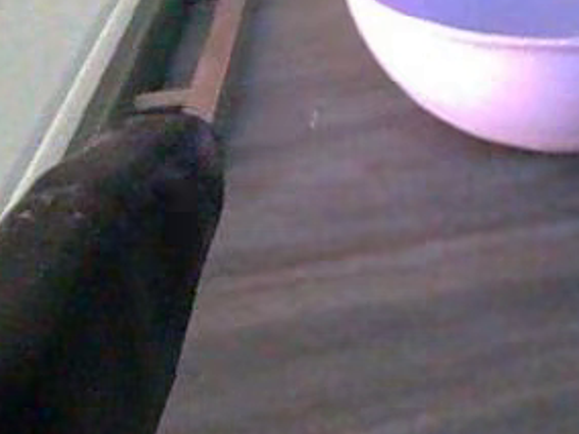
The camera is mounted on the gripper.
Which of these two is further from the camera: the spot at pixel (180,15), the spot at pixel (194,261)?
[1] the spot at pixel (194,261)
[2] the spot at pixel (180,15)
2

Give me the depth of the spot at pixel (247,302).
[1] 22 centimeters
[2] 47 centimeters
1

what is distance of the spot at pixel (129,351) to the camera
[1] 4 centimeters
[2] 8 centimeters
2

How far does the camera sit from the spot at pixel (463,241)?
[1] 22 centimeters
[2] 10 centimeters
1

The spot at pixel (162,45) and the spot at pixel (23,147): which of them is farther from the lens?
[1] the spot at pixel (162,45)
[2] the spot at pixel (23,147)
1

